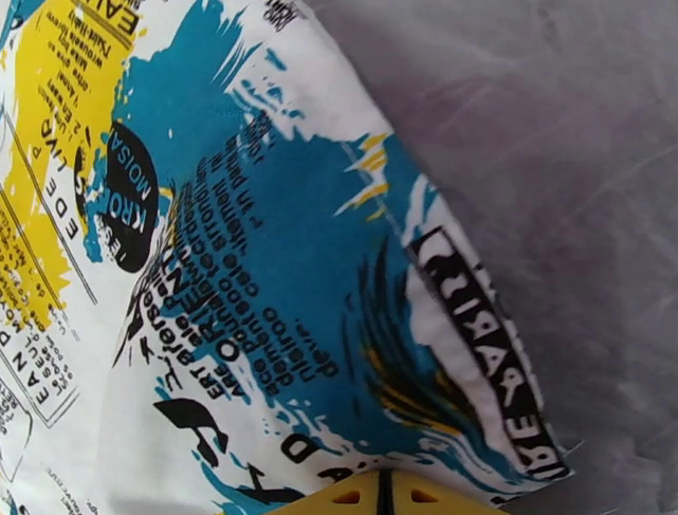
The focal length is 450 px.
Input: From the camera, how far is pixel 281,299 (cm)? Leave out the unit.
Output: 8.7
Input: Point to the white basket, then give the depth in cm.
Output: No white basket visible.
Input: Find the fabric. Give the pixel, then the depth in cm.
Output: 244,259, 8.9 cm
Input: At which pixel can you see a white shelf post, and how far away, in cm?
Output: Not found.
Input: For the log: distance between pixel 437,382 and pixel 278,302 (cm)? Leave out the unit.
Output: 3.4
